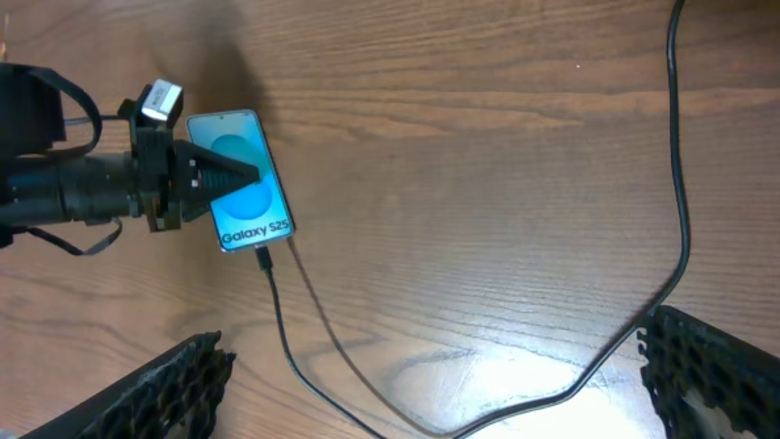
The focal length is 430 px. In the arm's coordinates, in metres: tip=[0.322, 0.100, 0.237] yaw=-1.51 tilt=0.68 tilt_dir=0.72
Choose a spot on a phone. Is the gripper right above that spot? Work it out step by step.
Phone: pixel (252, 217)
Spot straight below the gripper: (566, 275)
Error right in the picture ≈ -0.284 m
Error up in the picture ≈ 0.046 m
Picture right, in the arm's axes = (cos(yaw), sin(yaw)) = (cos(-1.51), sin(-1.51)) = (0.061, -0.998)
Picture up, in the arm's axes = (-sin(yaw), cos(yaw)) = (0.998, 0.061)
Move = error right × picture right + error up × picture up = -0.284 × (0.061, -0.998) + 0.046 × (0.998, 0.061) = (0.029, 0.286) m
Target = tip + move = (0.322, 0.100) + (0.029, 0.286) = (0.351, 0.386) m
Length of the move = √(0.029² + 0.286²) = 0.287 m
Lined up (within 0.02 m)? 0.287 ≥ 0.02, so no
